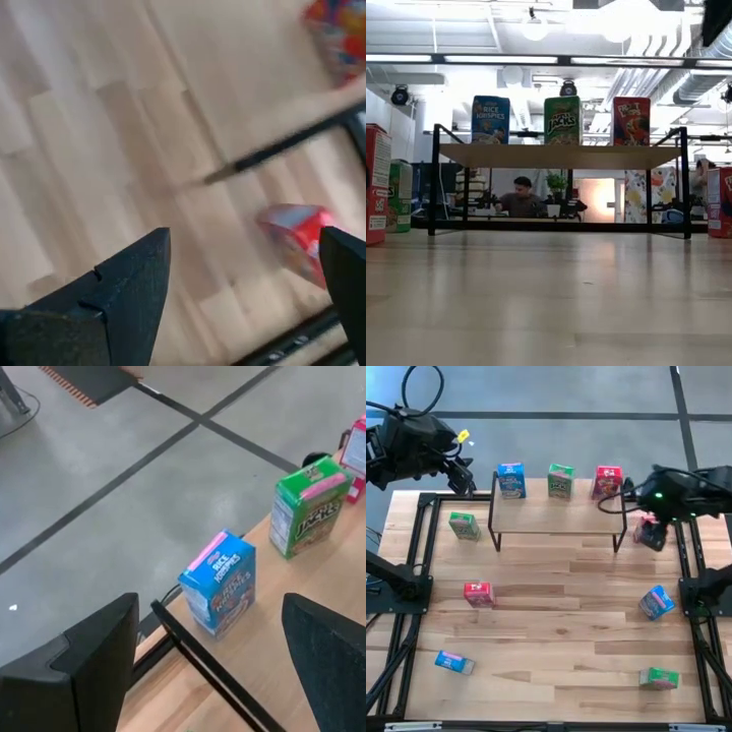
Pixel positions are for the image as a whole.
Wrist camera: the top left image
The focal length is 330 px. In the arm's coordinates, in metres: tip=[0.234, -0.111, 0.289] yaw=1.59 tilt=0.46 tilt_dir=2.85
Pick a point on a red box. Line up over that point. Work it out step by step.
Red box: pixel (299, 239)
Where the gripper would land: (189, 218)
Error right in the picture ≈ 0.095 m
Error up in the picture ≈ -0.017 m
Picture right, in the arm's axes = (cos(yaw), sin(yaw)) = (cos(1.59), sin(1.59)) = (-0.019, 1.000)
Picture up, in the arm's axes = (-sin(yaw), cos(yaw)) = (-1.000, -0.019)
Move = error right × picture right + error up × picture up = 0.095 × (-0.019, 1.000) + (-0.017) × (-1.000, -0.019) = (0.015, 0.095) m
Goal = tip + move = (0.234, -0.111) + (0.015, 0.095) = (0.249, -0.016) m
Length of the move = √(0.015² + 0.095²) = 0.096 m
Lined up before moving (within 0.02 m)? 0.096 ≥ 0.02, so no
